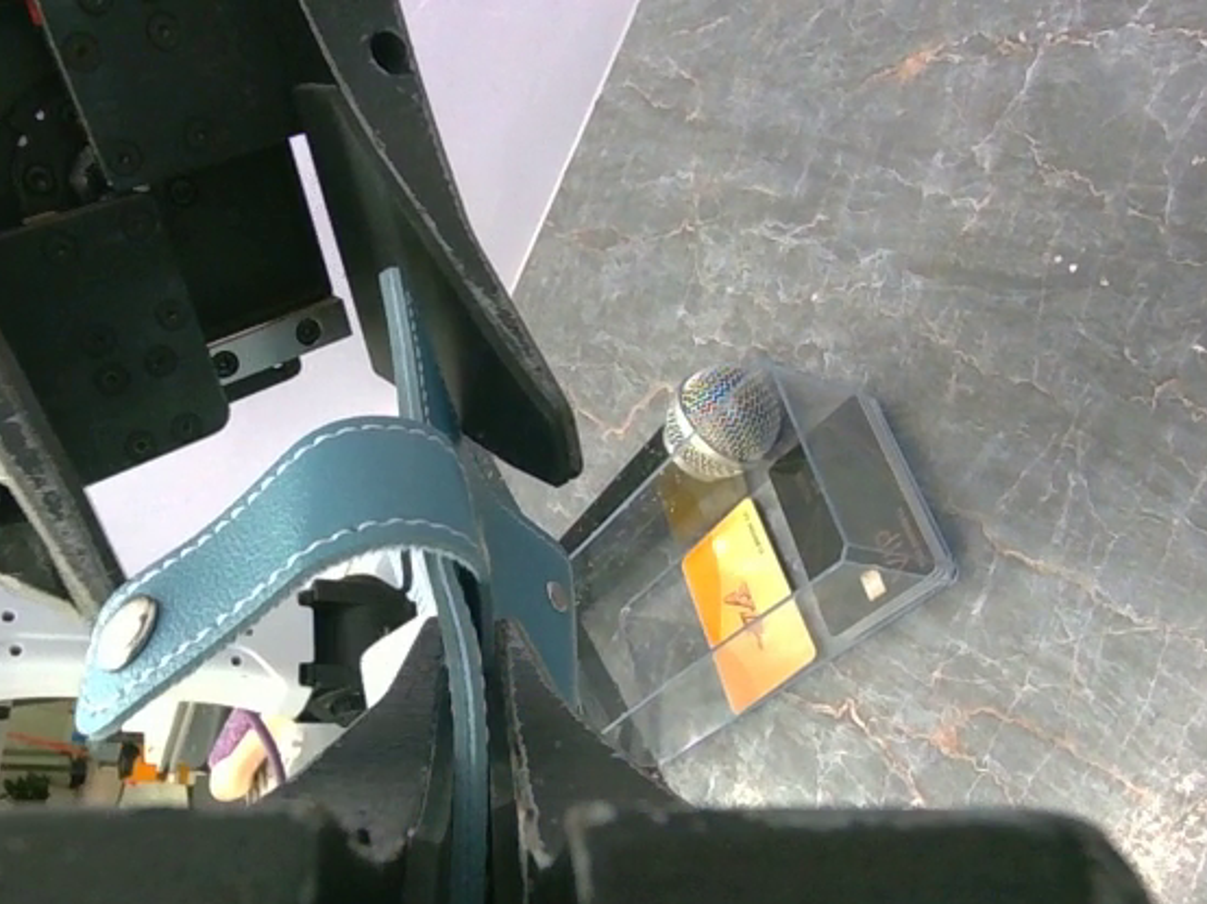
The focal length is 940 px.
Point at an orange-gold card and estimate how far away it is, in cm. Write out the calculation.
Position in the image: (730, 567)
Edge pixels: (712, 531), (777, 686)
Size in pixels = √((777 - 712)² + (686 - 531)²) = 168 px
True size ≈ 8.3 cm
Depth = focal length · true size / size in pixels = 940 · 8.3 / 168 = 46.4 cm
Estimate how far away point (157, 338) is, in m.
0.181
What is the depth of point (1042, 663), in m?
0.318
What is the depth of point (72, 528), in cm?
12.5
